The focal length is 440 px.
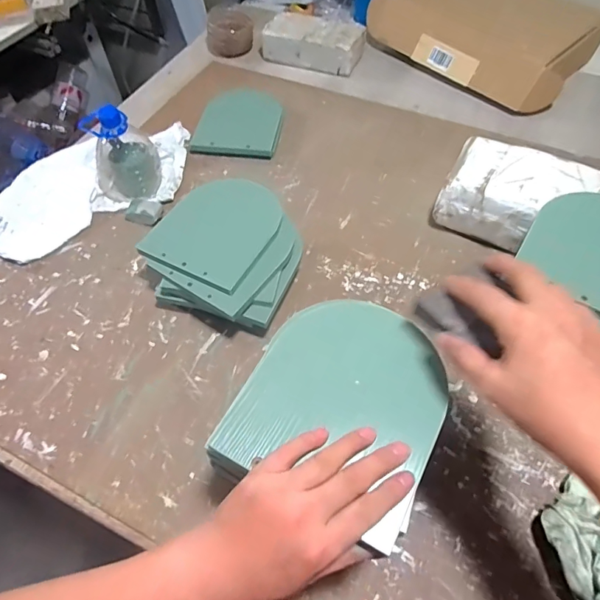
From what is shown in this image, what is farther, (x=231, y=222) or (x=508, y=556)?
(x=231, y=222)

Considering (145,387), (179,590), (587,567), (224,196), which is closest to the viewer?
(179,590)

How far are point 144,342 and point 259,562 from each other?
0.386 m

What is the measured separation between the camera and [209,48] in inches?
39.99

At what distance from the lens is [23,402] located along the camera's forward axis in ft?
1.814

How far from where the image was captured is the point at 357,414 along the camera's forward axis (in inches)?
13.54

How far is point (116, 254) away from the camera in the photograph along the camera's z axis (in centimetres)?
69.3

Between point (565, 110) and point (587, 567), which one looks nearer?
point (587, 567)

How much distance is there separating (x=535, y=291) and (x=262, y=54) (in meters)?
0.929

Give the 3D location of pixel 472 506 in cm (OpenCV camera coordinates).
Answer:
(18.4, 22.0, 47.2)

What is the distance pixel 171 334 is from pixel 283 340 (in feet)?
0.924

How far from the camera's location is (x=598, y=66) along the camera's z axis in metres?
0.989

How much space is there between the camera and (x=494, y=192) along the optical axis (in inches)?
23.92

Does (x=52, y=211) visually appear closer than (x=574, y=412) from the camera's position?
No

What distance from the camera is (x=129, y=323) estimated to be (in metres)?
0.615

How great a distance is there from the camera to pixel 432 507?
1.555 ft

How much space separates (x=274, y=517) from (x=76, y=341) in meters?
0.440

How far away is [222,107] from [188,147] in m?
0.099

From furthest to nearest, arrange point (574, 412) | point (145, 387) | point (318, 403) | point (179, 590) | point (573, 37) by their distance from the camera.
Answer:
1. point (573, 37)
2. point (145, 387)
3. point (318, 403)
4. point (179, 590)
5. point (574, 412)

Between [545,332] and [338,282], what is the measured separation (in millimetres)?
390

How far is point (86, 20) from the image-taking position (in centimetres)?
169.6

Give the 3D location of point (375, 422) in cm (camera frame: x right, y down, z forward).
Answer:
(5.8, 9.4, 34.0)

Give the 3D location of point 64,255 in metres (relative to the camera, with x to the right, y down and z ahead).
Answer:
(-0.366, -0.069, 0.689)
